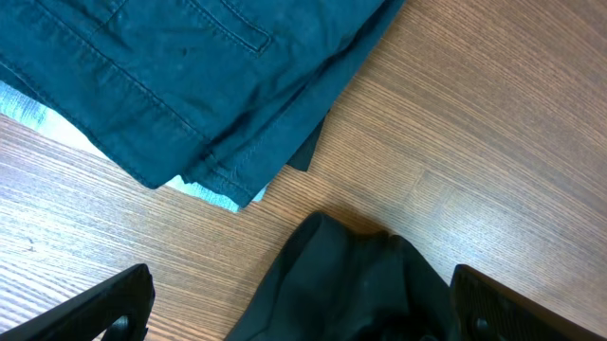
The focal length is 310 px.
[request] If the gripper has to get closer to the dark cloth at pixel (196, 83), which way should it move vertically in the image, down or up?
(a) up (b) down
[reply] a
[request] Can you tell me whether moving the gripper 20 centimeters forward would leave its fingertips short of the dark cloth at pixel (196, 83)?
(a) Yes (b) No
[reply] b
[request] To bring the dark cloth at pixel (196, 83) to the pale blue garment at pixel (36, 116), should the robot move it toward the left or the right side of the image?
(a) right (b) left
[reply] b
